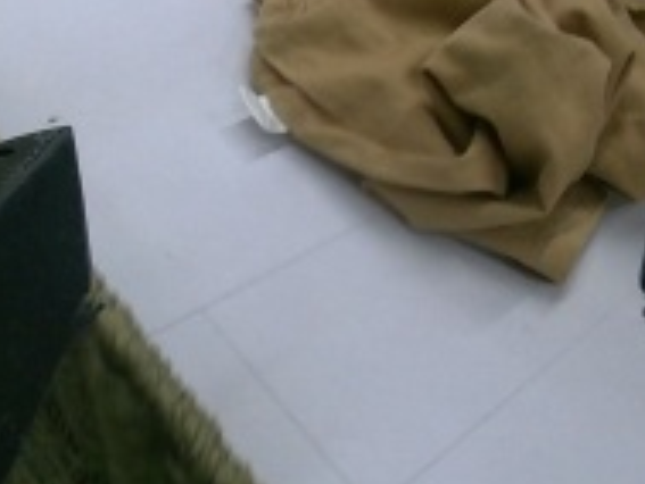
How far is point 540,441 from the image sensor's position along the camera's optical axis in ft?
0.835

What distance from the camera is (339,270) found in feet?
0.950

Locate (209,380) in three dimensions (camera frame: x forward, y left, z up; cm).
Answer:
(24.6, 3.7, -4.6)

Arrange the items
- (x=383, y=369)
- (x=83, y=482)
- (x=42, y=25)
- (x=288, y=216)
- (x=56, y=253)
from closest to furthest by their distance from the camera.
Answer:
(x=56, y=253)
(x=83, y=482)
(x=383, y=369)
(x=288, y=216)
(x=42, y=25)

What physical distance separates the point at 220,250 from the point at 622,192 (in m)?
0.175

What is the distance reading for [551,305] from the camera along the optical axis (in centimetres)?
29.8

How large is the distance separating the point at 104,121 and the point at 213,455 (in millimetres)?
246

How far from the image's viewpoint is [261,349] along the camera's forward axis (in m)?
0.258

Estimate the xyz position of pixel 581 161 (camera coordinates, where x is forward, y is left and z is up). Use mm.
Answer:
(279, -98, 30)

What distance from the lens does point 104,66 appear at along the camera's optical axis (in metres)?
0.347

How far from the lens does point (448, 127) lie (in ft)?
0.997

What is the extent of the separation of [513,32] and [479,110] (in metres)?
0.031

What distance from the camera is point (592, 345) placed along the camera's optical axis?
28.7 centimetres

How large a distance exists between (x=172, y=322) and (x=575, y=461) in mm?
146

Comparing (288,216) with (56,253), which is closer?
(56,253)

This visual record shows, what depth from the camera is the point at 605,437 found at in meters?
0.260

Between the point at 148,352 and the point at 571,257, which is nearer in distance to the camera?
the point at 148,352

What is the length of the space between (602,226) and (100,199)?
0.220 meters

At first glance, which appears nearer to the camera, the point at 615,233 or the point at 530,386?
the point at 530,386

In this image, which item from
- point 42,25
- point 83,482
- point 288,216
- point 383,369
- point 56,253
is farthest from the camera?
point 42,25

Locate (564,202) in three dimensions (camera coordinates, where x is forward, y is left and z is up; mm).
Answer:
(306, -100, 16)

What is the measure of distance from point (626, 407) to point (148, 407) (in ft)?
0.697

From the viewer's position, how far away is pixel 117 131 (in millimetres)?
319
